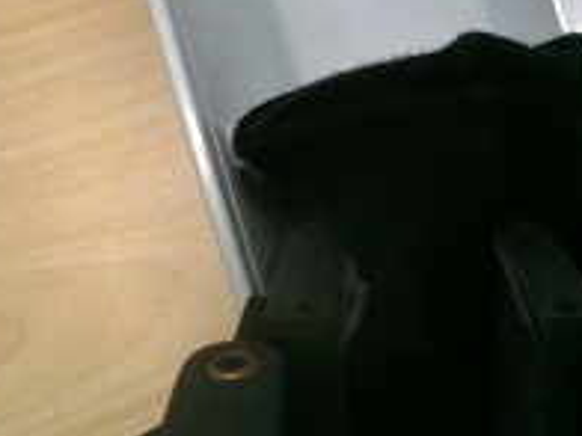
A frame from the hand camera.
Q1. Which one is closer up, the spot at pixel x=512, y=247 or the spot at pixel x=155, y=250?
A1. the spot at pixel x=512, y=247

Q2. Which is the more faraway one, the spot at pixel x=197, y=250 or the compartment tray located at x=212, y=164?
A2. the spot at pixel x=197, y=250

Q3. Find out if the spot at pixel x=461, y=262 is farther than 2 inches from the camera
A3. yes

